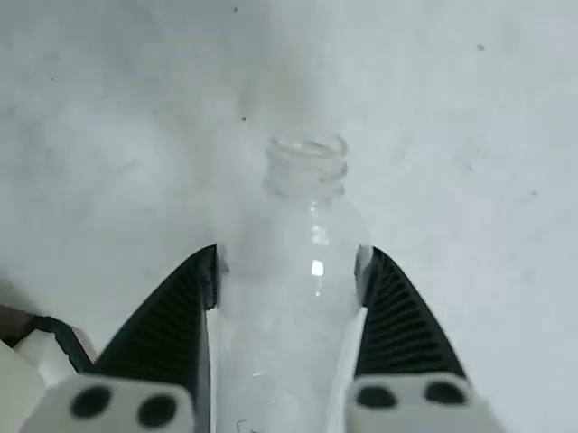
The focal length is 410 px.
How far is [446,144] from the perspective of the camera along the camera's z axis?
15.5 cm

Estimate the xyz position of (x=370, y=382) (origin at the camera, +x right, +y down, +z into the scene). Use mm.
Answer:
(14, 32, 78)

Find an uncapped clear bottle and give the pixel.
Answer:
[305,194]

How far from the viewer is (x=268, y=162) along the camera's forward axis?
160 mm

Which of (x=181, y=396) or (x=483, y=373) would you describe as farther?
(x=483, y=373)

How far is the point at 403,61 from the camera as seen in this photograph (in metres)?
0.143

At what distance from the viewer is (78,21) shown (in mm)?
144

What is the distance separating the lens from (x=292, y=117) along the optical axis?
0.154 metres

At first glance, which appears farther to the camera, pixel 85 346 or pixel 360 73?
pixel 85 346

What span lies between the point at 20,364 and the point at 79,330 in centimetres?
2.8

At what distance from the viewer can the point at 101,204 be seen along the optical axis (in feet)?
0.573

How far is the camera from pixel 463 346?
0.197 meters

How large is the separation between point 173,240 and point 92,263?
42 mm

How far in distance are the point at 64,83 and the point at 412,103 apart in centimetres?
13.0

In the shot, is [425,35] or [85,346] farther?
[85,346]

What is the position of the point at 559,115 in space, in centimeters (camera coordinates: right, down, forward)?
(9.5, -3.7, 14.8)

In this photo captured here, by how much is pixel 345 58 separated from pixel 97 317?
0.166 m

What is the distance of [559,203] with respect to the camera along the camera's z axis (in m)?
0.163
